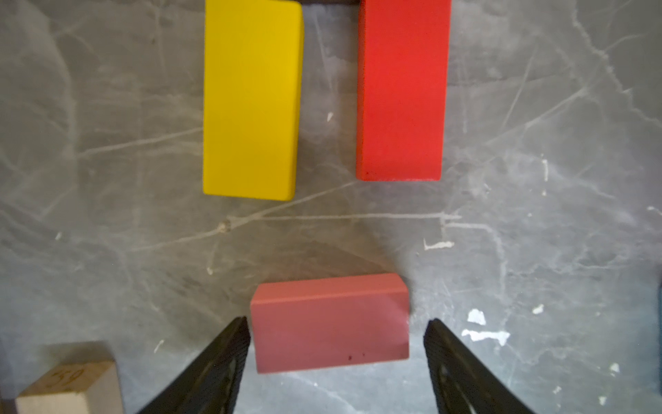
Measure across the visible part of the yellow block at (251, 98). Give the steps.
True span ≈ 3.1 cm
Opposite edges: (204, 98), (299, 100)
Span in the image = √((299 - 204)² + (100 - 98)²) = 95 px
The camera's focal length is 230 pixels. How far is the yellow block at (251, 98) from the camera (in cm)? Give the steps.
Distance from the camera = focal length × true span / span in the image = 230 × 3.1 / 95 = 7.5 cm
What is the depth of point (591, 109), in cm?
9.9
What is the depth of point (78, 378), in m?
0.09
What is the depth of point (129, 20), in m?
0.08
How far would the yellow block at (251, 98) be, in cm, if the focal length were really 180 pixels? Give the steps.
Distance from the camera = focal length × true span / span in the image = 180 × 3.1 / 95 = 5.9 cm
